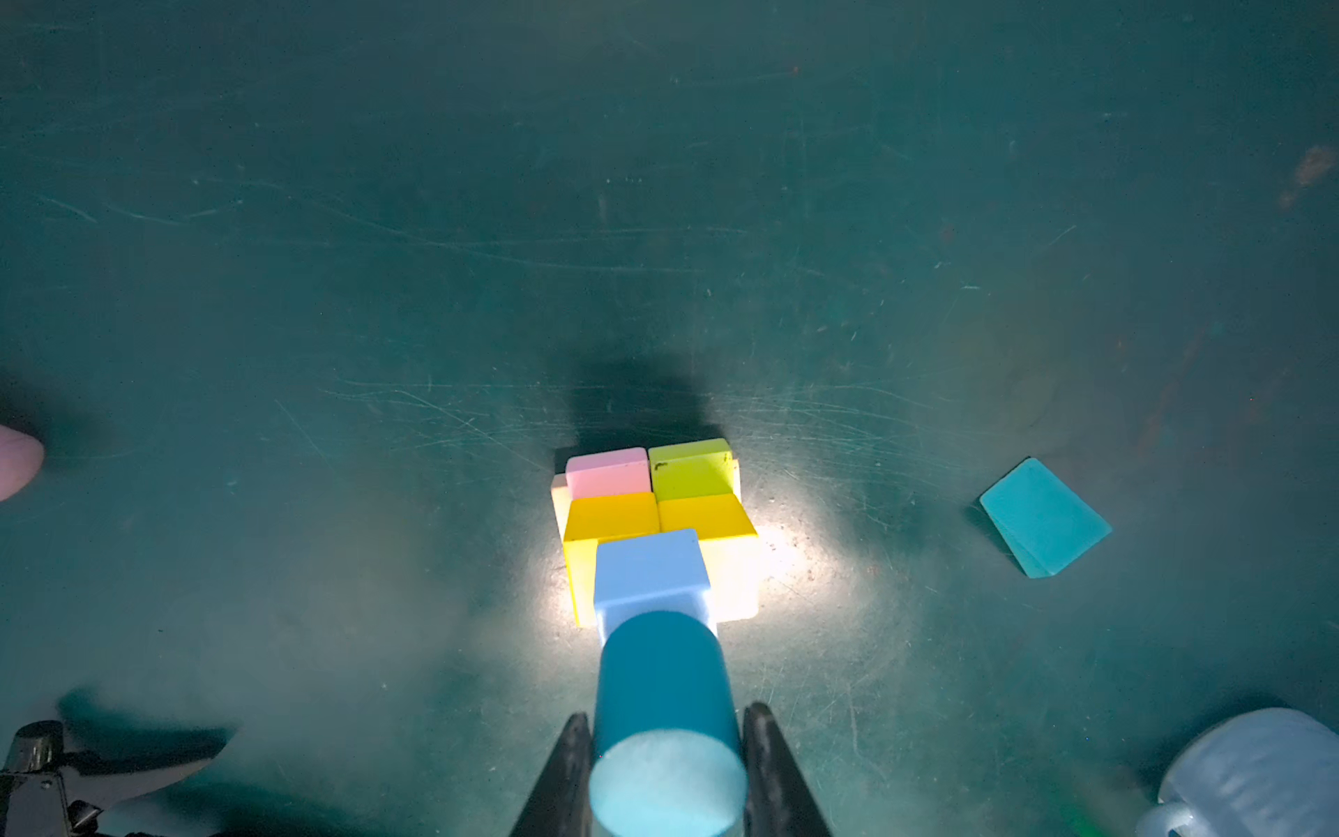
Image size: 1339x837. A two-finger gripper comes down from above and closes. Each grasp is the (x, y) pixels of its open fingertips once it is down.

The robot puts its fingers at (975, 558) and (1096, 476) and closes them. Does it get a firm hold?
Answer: Yes

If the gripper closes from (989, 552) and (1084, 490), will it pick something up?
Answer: Yes

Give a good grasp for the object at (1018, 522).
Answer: [[988, 580], [1079, 465]]

